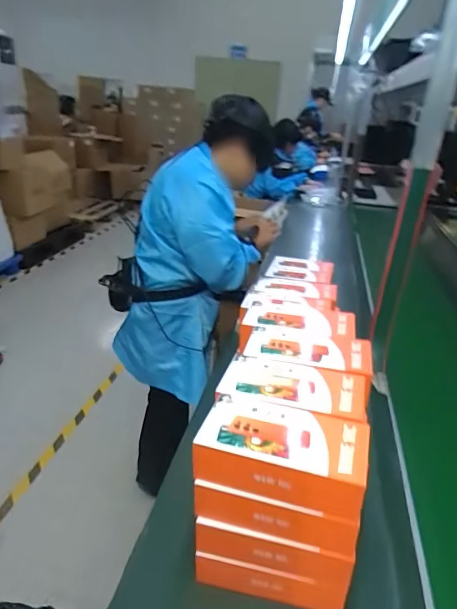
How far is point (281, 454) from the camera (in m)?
0.482
